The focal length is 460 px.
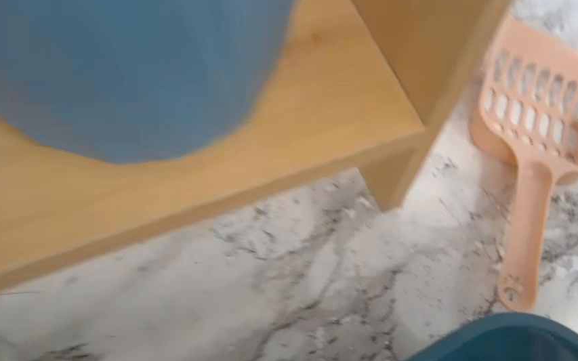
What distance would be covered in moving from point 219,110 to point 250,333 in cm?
11.0

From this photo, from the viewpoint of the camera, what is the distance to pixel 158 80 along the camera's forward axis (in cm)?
13.0

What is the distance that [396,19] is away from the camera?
19.2 centimetres

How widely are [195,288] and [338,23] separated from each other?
13.4cm

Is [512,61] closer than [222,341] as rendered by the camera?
No

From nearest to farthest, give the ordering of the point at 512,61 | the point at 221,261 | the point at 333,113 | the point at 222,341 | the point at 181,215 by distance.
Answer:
the point at 181,215, the point at 333,113, the point at 222,341, the point at 221,261, the point at 512,61

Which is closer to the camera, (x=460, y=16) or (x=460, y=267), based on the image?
(x=460, y=16)

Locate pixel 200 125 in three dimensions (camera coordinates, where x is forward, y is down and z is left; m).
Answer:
(0.159, -0.015, 0.027)

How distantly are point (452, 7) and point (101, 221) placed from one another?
0.135 meters

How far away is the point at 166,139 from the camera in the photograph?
0.157 meters

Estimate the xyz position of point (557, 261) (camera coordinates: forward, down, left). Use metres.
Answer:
(0.254, 0.045, -0.164)

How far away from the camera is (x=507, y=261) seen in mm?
233

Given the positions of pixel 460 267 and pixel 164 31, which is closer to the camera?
pixel 164 31

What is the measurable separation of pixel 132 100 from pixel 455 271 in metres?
0.188

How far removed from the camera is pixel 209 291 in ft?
0.755

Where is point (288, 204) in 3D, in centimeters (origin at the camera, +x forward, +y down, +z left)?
(25.7, 1.4, -0.1)

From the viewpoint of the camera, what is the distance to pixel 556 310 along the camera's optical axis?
9.37 inches

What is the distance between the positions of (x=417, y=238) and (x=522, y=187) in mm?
70

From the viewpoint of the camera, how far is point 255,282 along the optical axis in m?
0.234

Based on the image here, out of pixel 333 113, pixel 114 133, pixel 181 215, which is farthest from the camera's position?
pixel 333 113

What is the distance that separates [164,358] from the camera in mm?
212

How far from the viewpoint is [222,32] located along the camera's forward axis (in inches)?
4.94

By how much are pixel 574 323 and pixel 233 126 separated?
8.45 inches
